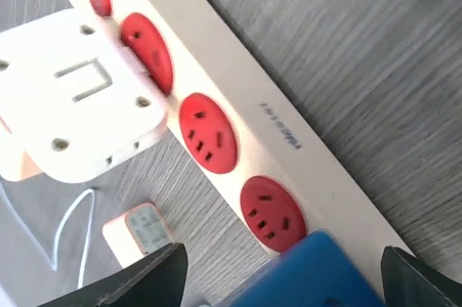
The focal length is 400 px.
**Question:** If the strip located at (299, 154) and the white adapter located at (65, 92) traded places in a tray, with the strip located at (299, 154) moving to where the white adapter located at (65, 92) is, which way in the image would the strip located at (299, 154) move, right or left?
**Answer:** left

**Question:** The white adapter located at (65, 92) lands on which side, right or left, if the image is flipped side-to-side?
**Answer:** right

